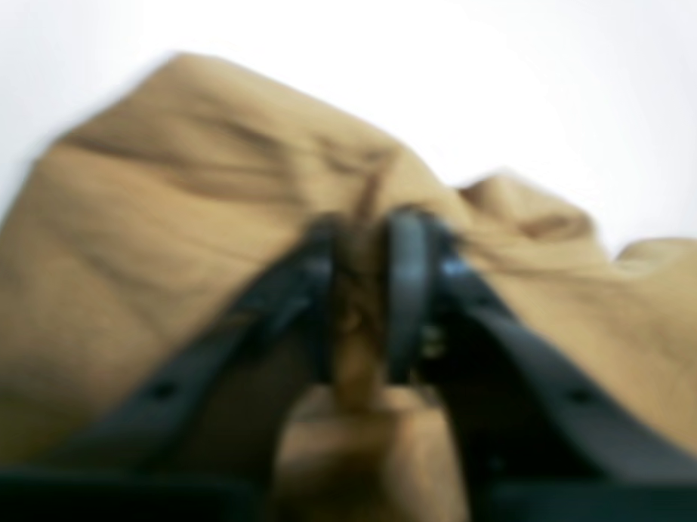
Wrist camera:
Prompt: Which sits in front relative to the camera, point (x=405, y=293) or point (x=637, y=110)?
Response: point (x=405, y=293)

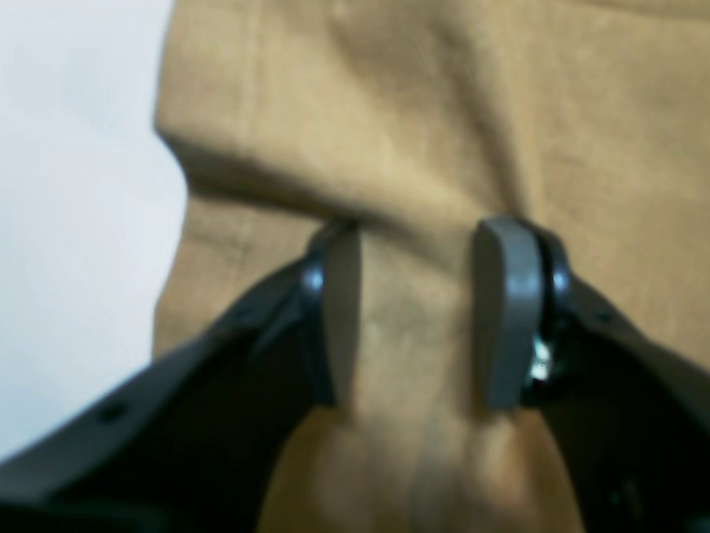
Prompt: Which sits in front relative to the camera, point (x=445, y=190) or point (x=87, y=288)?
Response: point (x=445, y=190)

